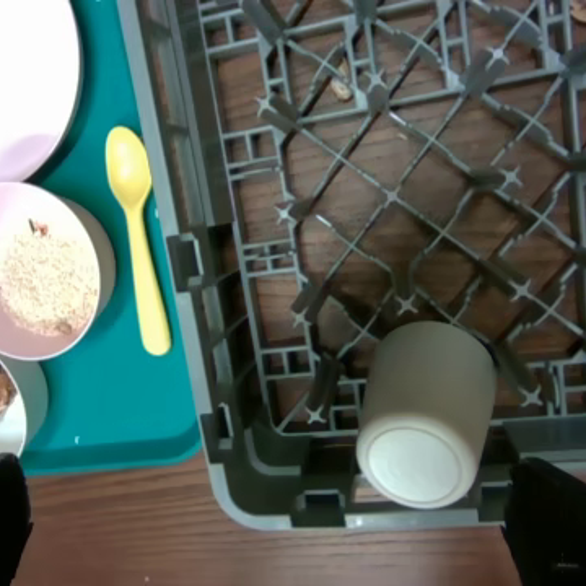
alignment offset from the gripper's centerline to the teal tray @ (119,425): 115 mm left, 195 mm down
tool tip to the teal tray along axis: 258 mm
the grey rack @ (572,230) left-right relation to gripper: right
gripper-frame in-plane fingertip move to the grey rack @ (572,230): 177 mm right, 24 mm down
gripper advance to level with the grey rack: 222 mm
